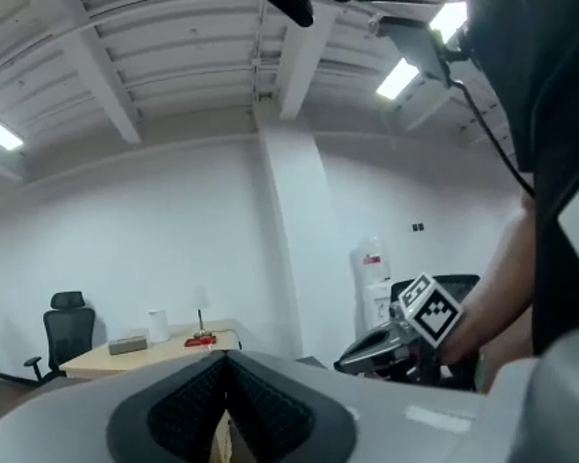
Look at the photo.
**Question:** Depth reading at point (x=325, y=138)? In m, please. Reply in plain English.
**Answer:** Roughly 2.29 m.

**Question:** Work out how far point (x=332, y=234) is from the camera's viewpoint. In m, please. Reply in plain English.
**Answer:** Roughly 1.88 m from the viewpoint.

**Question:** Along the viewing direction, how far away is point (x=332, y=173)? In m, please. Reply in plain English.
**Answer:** 2.21 m or so.

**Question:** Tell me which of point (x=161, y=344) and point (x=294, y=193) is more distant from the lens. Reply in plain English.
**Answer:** Point (x=294, y=193) is the farther one.

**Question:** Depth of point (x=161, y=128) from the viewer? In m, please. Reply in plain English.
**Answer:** I'd say 1.75 m.

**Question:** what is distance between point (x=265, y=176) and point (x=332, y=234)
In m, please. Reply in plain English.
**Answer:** roughly 0.85 m

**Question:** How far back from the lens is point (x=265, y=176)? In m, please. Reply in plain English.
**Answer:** It's roughly 2.02 m from the lens.

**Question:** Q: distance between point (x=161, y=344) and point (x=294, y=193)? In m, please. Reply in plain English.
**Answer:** roughly 1.60 m

